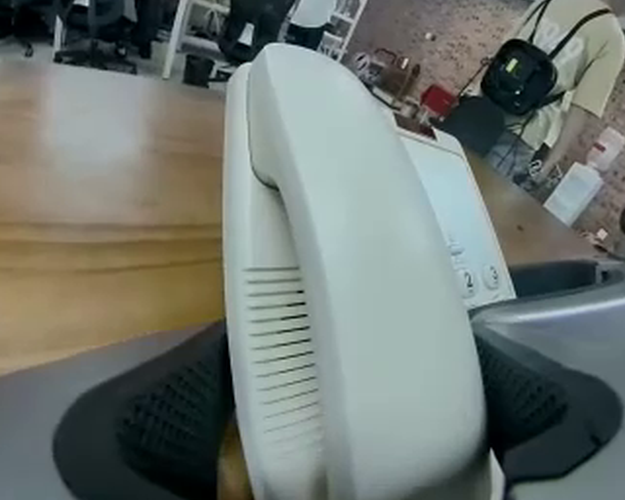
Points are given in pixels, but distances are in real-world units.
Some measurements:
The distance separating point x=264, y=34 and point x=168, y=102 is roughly 197.2 cm.
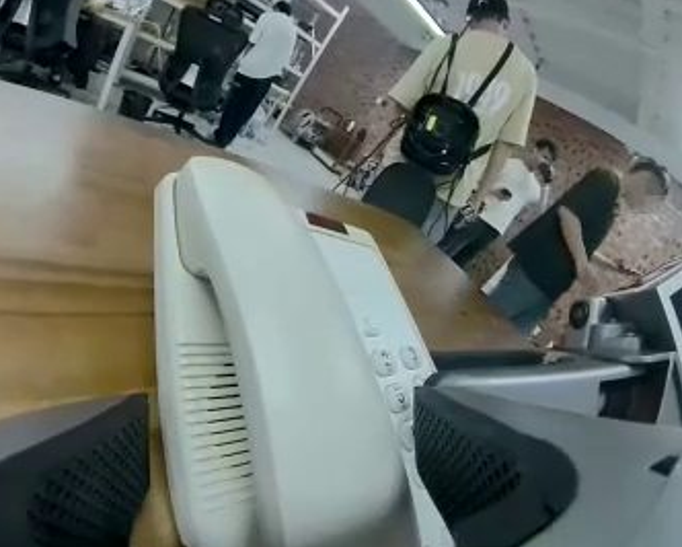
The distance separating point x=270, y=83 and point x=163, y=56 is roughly 142.1 cm.
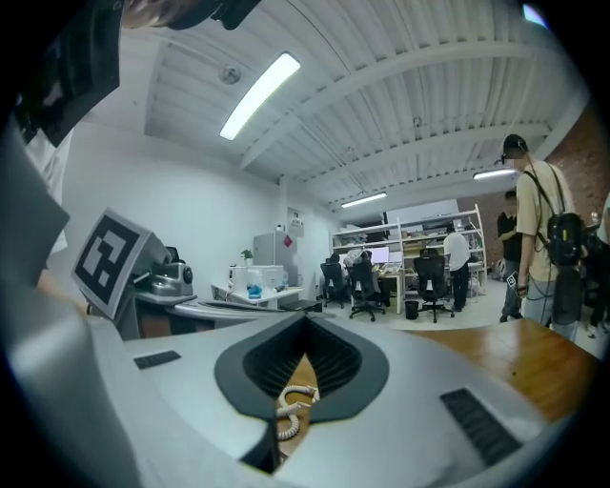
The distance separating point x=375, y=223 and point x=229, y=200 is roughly 505.1 cm.
